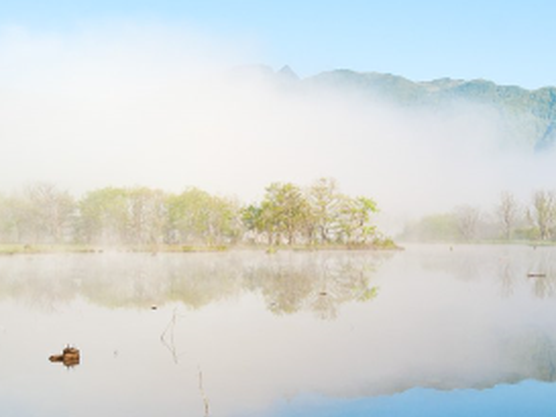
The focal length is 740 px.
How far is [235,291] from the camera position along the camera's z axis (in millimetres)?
41192

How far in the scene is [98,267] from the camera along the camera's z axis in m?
67.4

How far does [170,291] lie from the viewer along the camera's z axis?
41.9 m

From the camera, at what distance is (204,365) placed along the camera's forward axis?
19998mm

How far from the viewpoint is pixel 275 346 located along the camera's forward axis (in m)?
22.7

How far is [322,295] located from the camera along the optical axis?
126 ft

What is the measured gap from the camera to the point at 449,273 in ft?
187

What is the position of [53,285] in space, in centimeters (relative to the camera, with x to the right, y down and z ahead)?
(-1259, 472, 4626)

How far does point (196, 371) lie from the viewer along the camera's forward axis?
63.0 feet

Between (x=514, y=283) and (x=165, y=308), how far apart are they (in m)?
23.7

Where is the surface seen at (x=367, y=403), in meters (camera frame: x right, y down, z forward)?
(1.98, 4.26, 15.64)

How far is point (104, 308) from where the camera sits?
112 feet

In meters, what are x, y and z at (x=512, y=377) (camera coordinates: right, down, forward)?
(5.99, 4.34, 17.85)
